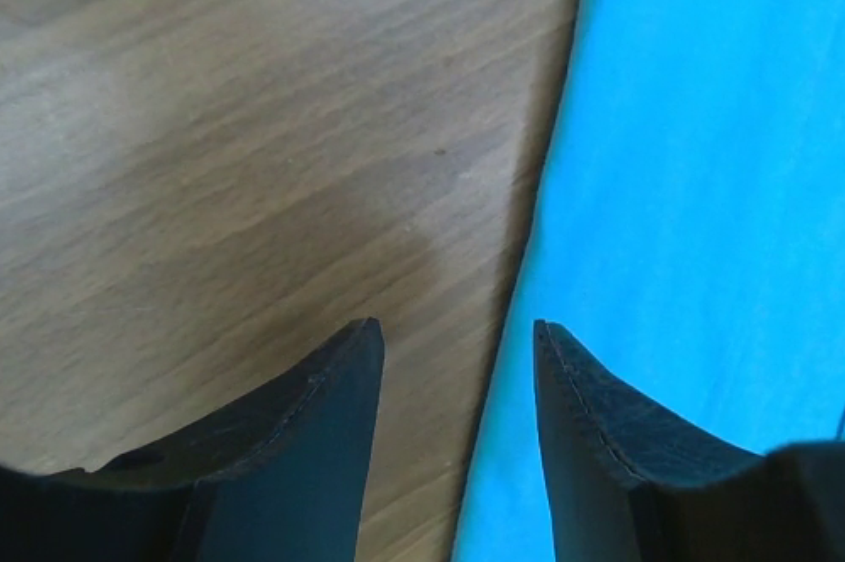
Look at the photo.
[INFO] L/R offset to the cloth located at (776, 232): right: 10.3 cm
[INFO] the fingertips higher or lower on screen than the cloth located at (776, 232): lower
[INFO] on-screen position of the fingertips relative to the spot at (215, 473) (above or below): above
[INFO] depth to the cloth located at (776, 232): 21.7 cm
